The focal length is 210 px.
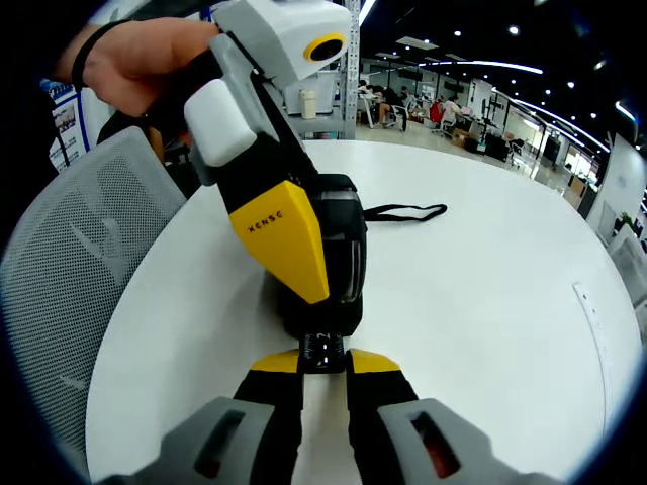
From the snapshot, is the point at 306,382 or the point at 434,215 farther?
the point at 434,215

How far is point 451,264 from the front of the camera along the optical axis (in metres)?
0.187

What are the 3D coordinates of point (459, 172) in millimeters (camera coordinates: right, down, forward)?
(285, -167, 375)

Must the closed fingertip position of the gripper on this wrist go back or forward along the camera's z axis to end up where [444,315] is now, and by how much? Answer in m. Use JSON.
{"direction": "forward", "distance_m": 0.022}

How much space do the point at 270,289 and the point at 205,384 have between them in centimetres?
9.2

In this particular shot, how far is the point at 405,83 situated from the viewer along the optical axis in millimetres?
4023

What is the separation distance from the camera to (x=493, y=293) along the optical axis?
0.159m

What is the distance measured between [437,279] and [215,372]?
19.4cm

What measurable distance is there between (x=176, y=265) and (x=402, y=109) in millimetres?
4594

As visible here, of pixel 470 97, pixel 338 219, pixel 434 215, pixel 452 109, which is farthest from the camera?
pixel 470 97

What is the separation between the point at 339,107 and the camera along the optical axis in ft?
3.715

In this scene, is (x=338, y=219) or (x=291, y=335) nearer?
(x=338, y=219)

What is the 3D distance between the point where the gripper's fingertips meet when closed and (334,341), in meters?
0.021

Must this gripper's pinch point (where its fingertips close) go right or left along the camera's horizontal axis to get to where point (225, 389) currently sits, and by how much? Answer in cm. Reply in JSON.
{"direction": "left", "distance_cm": 7.0}

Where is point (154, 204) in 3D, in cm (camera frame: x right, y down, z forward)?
(-24.4, -6.4, 22.4)

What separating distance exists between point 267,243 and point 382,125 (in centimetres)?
444.3

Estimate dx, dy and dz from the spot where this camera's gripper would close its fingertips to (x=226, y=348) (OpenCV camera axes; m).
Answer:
(-0.075, 0.008, 0.002)

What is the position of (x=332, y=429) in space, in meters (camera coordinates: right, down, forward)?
(0.003, 0.105, 0.092)

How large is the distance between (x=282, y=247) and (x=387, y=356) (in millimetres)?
106

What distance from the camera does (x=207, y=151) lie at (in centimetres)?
5.8

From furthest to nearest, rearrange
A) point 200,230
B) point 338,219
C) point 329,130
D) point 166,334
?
1. point 329,130
2. point 200,230
3. point 166,334
4. point 338,219

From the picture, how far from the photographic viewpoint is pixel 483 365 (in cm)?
11.2

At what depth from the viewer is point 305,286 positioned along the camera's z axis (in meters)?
0.083

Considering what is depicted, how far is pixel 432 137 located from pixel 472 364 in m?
4.583

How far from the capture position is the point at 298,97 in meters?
0.869

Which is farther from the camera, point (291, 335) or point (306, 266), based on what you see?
point (291, 335)

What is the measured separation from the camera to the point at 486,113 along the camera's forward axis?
2.928 m
